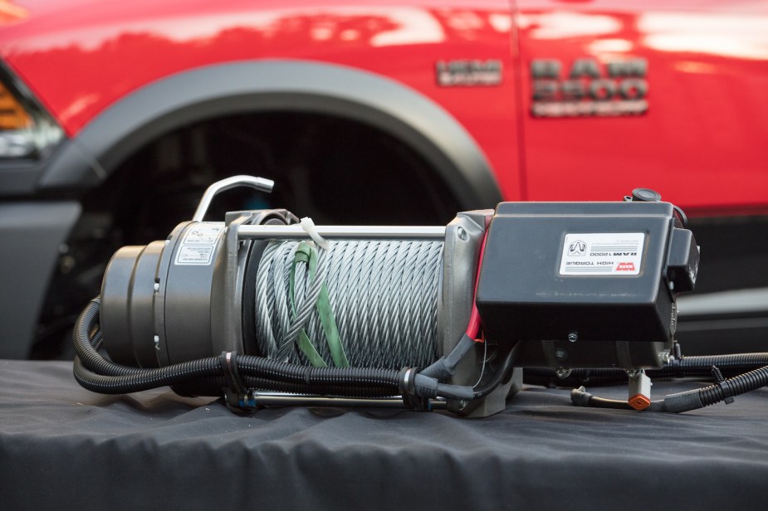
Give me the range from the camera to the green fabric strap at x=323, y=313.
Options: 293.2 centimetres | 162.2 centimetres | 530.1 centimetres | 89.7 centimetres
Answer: 162.2 centimetres
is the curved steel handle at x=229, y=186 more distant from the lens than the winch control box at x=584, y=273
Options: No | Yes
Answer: Yes
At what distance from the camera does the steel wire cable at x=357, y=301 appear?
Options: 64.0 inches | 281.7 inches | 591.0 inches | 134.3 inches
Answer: 64.0 inches
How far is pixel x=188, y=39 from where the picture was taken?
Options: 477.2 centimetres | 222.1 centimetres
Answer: 222.1 centimetres
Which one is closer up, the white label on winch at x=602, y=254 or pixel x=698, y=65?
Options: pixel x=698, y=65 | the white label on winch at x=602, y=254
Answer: the white label on winch at x=602, y=254
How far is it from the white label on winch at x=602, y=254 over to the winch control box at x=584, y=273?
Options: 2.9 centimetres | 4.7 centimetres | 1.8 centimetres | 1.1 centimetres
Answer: 2.9 centimetres
